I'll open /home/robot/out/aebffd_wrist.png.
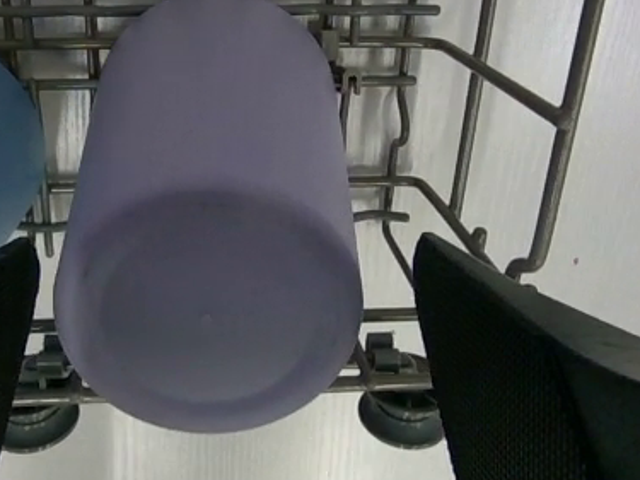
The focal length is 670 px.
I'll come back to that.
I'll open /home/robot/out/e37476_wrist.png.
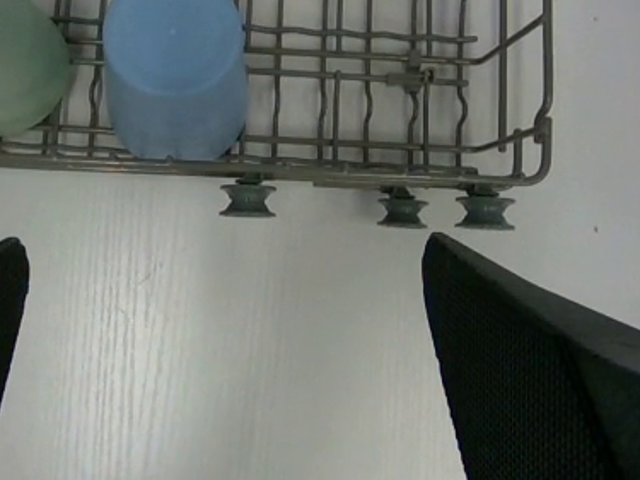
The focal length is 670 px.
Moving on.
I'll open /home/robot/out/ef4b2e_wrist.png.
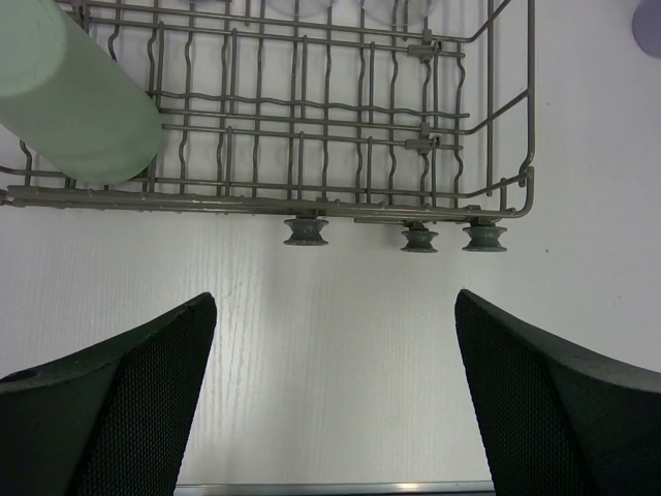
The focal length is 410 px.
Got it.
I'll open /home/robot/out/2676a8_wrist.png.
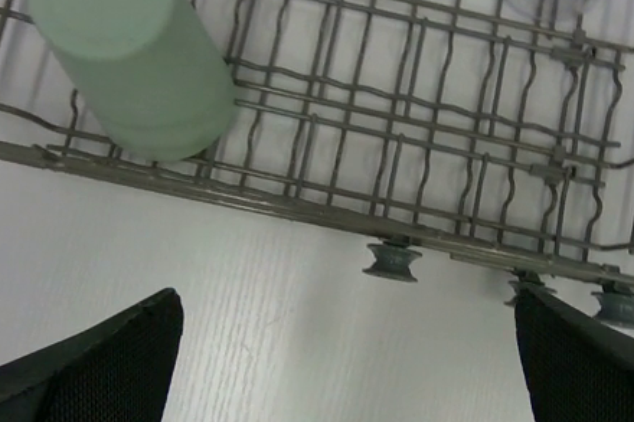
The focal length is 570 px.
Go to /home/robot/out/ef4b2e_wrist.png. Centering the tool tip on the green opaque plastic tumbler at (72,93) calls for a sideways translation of 13.4cm to the left.
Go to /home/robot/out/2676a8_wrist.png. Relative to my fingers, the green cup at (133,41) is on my left.
